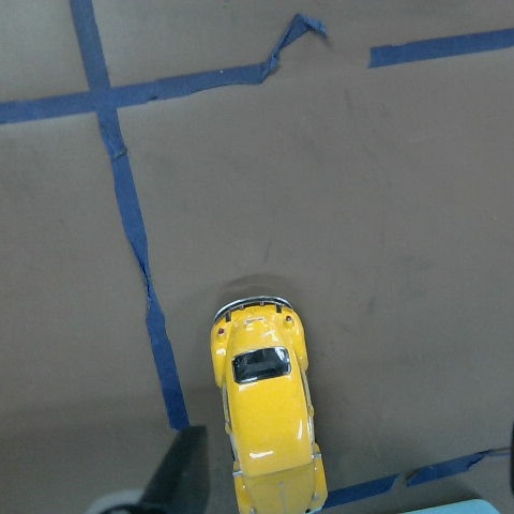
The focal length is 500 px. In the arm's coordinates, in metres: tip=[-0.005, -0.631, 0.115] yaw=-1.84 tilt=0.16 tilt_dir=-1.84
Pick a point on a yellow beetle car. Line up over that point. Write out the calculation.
Yellow beetle car: at (259, 358)
Going straight down, the gripper lands at: (309, 343)
Gap right in the picture ≈ -0.028 m
Gap up in the picture ≈ 0.003 m
Picture right, in the arm's axes = (cos(yaw), sin(yaw)) = (cos(-1.84), sin(-1.84)) = (-0.266, -0.964)
Picture up, in the arm's axes = (-sin(yaw), cos(yaw)) = (0.964, -0.266)
Move = gap right × picture right + gap up × picture up = -0.028 × (-0.266, -0.964) + 0.003 × (0.964, -0.266) = (0.010, 0.026) m
Goal = tip + move = (-0.005, -0.631) + (0.010, 0.026) = (0.005, -0.605) m
Length of the move = √(0.010² + 0.026²) = 0.028 m
Lined up before the move (within 0.02 m)? 0.028 ≥ 0.02, so no
